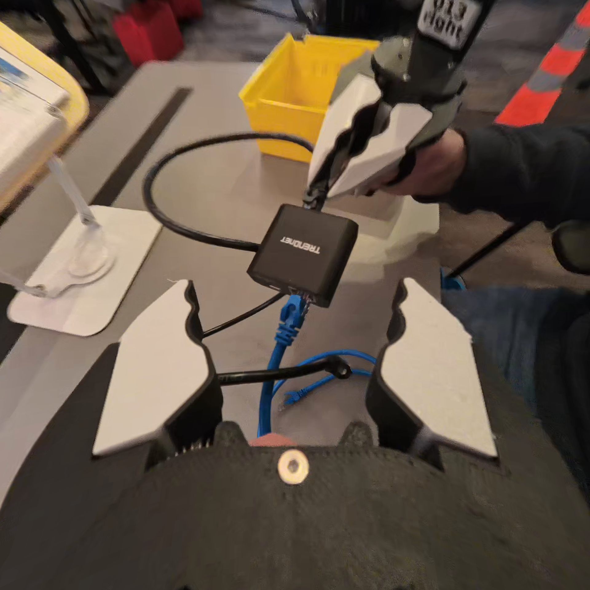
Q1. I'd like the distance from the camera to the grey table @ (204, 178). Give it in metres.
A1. Around 0.470 m.

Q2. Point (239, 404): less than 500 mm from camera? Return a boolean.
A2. True

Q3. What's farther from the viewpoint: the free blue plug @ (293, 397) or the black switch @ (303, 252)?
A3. The free blue plug is farther.

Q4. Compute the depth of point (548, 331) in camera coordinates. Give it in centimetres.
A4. I'd estimate 31.5 cm.

